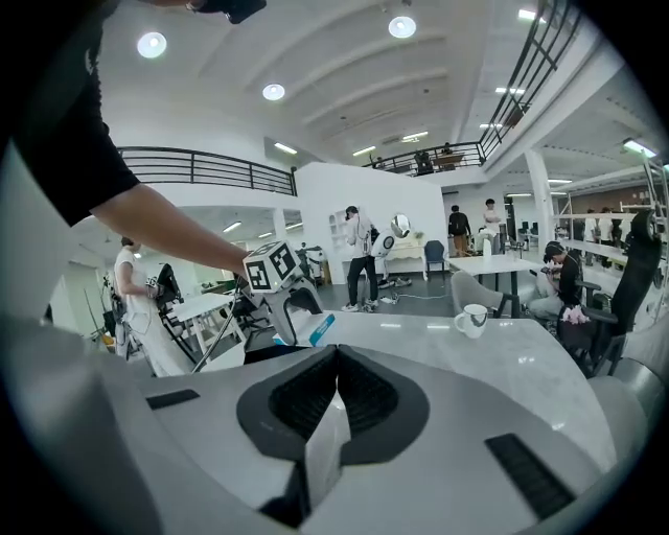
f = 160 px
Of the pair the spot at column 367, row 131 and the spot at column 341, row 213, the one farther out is the spot at column 367, row 131.
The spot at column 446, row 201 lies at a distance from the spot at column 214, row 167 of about 7.08 m.
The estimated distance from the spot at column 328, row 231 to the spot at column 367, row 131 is 5.76 m.
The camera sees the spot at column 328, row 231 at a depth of 4.50 m.
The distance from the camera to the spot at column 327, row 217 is 4.45 m.
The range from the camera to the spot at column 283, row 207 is 4.47 m.
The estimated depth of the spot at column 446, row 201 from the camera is 4.70 m.
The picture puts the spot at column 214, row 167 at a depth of 2.83 m.
